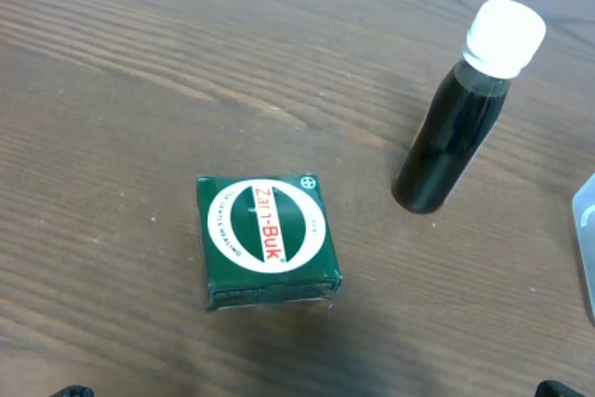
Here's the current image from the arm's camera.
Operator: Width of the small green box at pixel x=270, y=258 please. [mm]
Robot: 59 millimeters
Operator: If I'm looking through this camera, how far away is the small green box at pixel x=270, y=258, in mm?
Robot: 206 millimeters
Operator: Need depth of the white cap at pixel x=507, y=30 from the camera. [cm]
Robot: 19.4 centimeters
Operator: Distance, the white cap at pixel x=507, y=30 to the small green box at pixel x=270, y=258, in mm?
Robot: 142 millimeters
